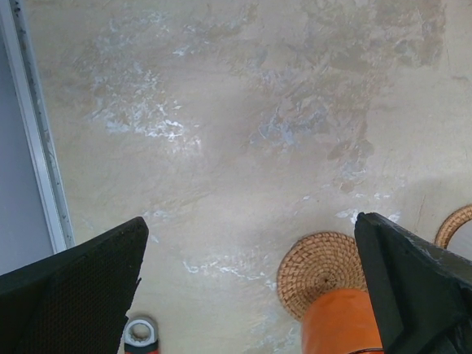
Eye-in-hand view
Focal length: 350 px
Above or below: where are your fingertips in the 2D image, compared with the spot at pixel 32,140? Below.
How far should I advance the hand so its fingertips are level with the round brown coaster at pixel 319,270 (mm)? 83 millimetres.
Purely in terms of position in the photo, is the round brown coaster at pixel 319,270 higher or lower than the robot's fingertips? Lower.
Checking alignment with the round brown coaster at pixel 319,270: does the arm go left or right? Right.
